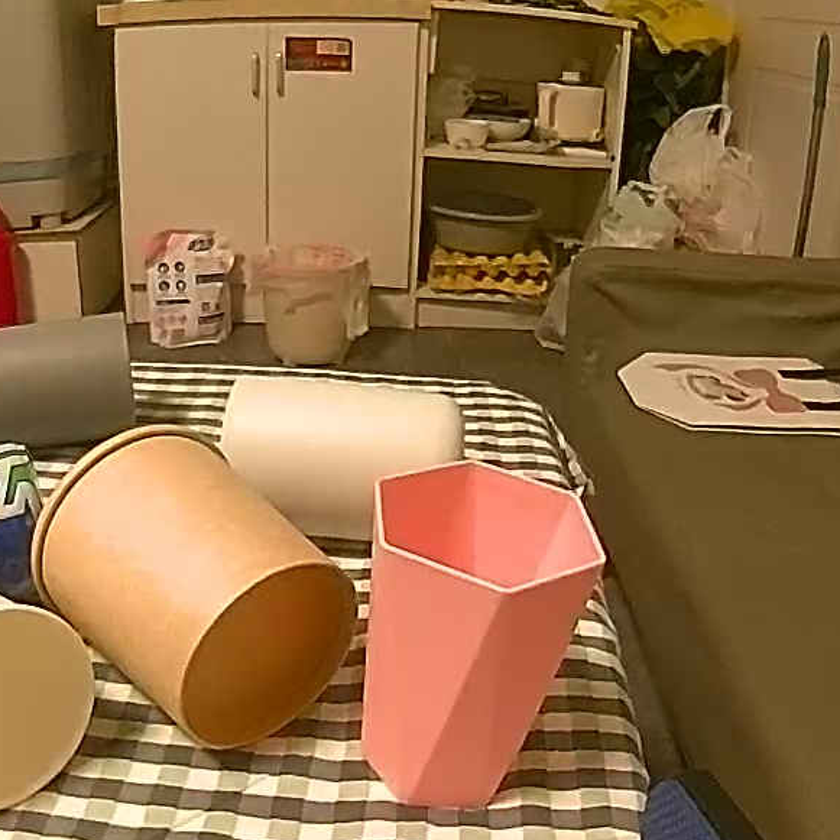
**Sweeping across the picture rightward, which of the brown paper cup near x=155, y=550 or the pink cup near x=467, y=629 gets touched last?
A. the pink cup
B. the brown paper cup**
A

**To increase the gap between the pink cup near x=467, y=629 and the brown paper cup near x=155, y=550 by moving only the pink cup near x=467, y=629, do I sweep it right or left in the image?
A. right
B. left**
A

